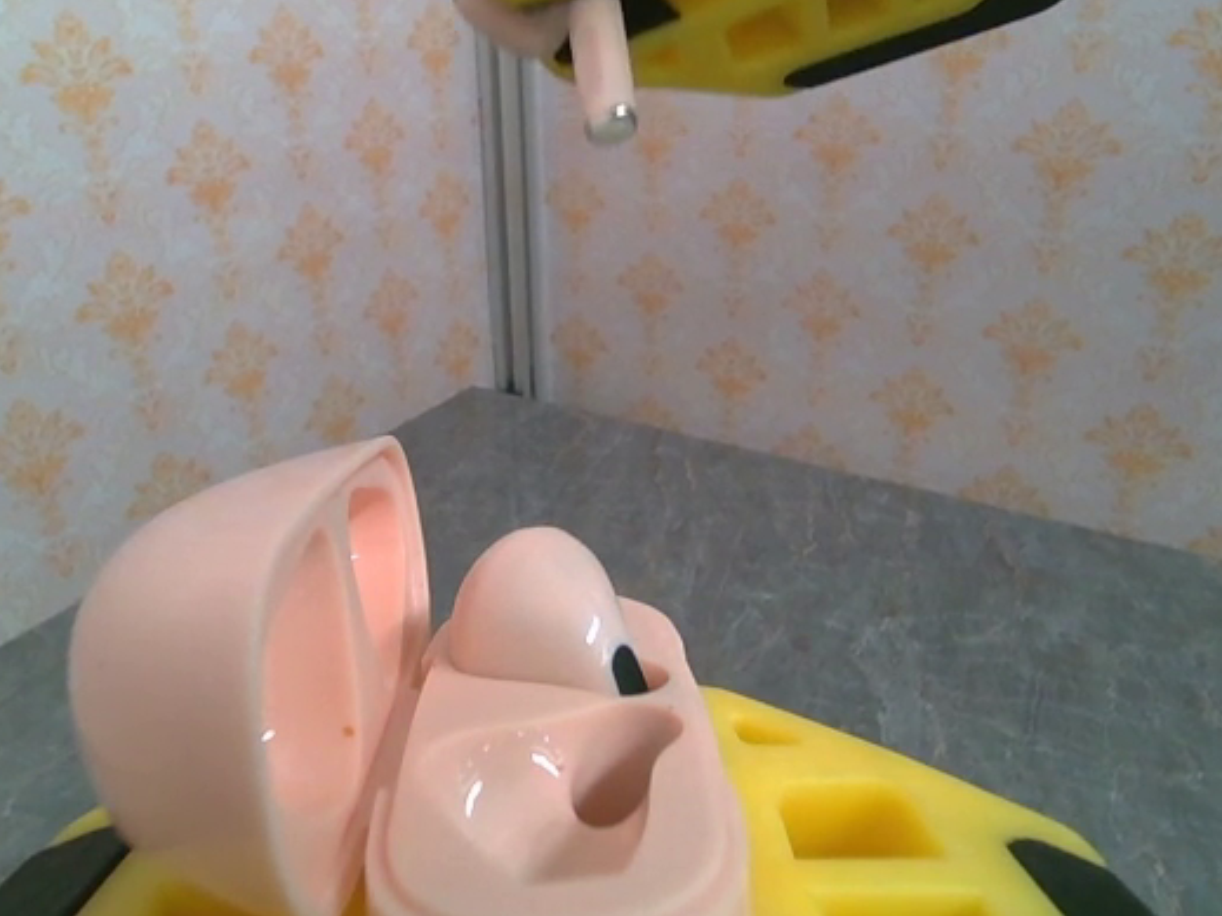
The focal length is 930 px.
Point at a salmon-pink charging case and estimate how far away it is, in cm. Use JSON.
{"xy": [476, 858], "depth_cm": 5.6}
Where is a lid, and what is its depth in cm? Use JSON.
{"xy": [250, 636], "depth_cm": 5.1}
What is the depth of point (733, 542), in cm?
56.5
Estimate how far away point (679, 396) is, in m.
0.774
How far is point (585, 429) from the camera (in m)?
0.719
